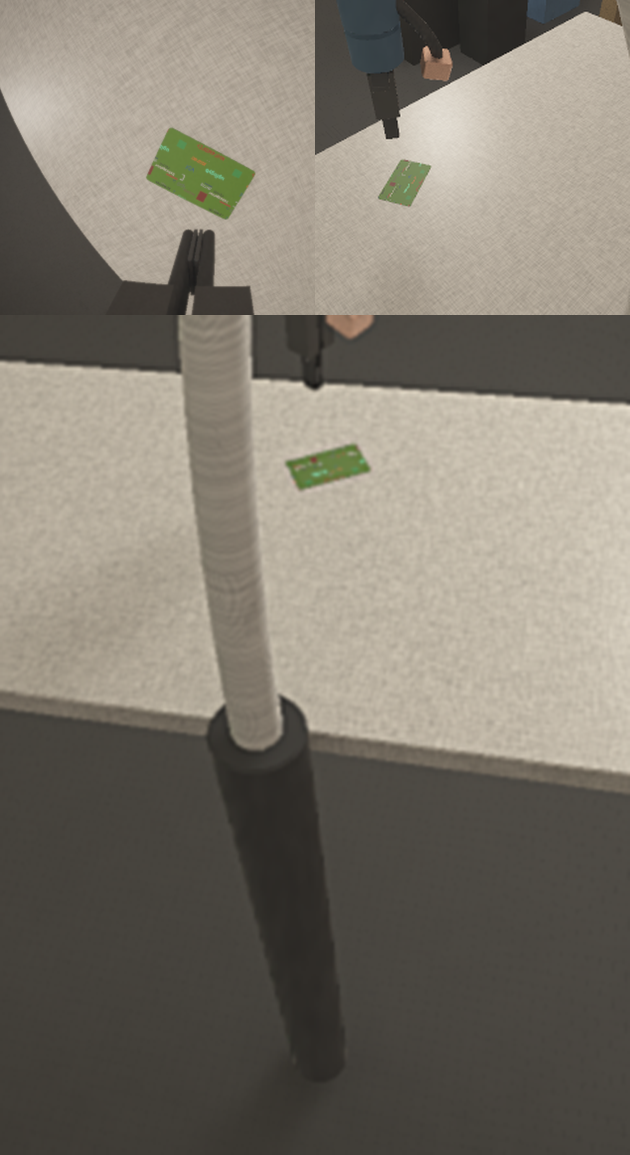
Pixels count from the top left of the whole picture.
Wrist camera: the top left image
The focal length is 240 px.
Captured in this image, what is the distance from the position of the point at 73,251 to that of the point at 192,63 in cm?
156.0

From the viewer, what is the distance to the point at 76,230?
1.400 m

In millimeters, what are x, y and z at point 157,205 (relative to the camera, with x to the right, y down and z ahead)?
(-1, 45, 226)

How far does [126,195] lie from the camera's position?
23.3cm

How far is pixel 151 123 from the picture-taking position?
0.211 m

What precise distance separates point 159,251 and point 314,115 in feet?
0.662

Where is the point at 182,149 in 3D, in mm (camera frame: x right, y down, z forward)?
(22, -7, 208)

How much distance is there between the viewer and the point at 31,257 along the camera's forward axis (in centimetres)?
161.3

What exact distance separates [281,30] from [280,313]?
12.29 inches

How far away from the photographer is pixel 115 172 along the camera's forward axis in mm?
230

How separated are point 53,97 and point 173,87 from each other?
129mm

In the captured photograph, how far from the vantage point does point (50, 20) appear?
21.7cm

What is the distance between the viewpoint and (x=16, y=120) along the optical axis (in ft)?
0.832

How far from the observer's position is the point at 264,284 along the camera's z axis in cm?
21.6

